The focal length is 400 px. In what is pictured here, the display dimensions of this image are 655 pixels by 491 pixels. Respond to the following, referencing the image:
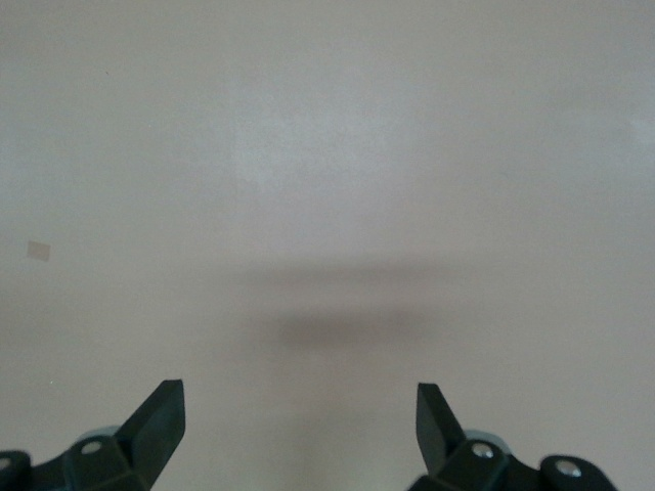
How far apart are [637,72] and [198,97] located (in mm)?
592

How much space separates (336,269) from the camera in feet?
1.82

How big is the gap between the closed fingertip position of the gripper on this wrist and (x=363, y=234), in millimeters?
399

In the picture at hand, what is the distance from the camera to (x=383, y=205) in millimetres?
547

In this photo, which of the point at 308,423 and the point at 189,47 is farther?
the point at 308,423

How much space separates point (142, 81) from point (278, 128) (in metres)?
0.19

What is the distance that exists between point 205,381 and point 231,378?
39 millimetres

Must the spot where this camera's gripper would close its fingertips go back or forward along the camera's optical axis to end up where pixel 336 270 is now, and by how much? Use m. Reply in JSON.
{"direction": "forward", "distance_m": 0.393}

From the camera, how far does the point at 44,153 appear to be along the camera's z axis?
1.740 feet

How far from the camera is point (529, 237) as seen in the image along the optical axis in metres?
0.56

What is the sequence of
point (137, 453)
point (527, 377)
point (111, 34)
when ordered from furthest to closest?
point (527, 377) > point (111, 34) > point (137, 453)

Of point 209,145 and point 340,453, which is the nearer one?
point 209,145

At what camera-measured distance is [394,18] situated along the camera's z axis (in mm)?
518

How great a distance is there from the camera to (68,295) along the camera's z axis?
554 mm

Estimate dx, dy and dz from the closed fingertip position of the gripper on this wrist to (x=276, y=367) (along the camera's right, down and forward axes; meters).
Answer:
(-0.066, 0.115, 0.408)

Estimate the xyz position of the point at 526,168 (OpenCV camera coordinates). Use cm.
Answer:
(27.2, -10.9, 54.5)

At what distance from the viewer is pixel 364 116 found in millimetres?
532

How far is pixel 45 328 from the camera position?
0.56 metres

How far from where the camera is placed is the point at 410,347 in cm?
57.2

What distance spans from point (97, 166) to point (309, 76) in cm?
31.1

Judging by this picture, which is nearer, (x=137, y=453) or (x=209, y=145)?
(x=137, y=453)

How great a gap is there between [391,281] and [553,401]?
307 millimetres

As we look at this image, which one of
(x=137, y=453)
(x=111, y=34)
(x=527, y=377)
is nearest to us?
(x=137, y=453)

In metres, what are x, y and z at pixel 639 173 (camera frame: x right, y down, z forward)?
(0.432, -0.103, 0.548)

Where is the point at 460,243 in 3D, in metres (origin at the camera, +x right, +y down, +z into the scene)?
(0.182, -0.004, 0.556)

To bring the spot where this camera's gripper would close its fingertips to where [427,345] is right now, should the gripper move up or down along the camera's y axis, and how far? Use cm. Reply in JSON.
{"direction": "down", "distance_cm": 8.2}
